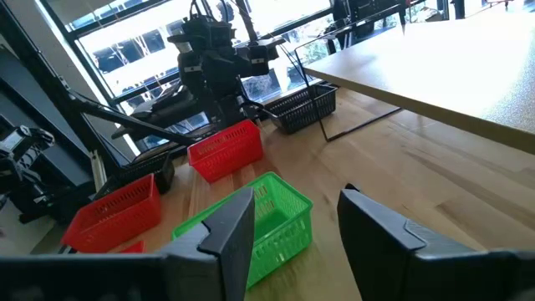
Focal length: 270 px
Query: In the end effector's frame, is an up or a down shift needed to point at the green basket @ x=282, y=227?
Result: Down
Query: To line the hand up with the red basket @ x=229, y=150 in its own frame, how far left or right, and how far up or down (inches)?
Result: Left: 3.7 inches; down: 5.1 inches
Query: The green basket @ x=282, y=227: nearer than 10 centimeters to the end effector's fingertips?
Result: No
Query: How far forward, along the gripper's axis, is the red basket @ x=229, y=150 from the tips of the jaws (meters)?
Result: 0.408 meters
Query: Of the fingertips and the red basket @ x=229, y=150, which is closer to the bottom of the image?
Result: The fingertips
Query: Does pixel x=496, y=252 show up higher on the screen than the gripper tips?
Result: No
